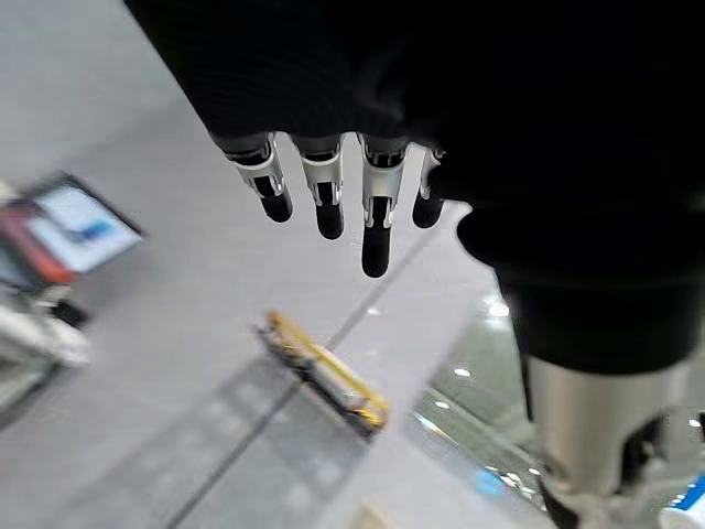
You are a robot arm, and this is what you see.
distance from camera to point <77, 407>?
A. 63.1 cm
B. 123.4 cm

A

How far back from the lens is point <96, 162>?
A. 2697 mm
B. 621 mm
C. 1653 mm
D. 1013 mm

D

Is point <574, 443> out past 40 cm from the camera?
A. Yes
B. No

B

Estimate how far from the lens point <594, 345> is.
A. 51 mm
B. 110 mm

B

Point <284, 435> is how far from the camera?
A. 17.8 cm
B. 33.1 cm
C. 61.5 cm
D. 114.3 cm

C

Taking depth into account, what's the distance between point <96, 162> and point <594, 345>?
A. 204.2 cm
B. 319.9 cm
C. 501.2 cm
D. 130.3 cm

D

